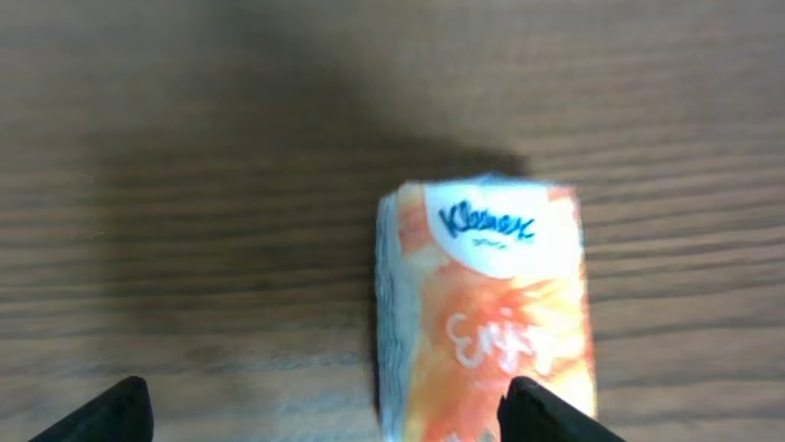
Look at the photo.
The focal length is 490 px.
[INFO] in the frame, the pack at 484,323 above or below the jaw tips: above
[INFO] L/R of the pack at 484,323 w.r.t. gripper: right
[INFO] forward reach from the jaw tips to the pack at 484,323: 31 millimeters
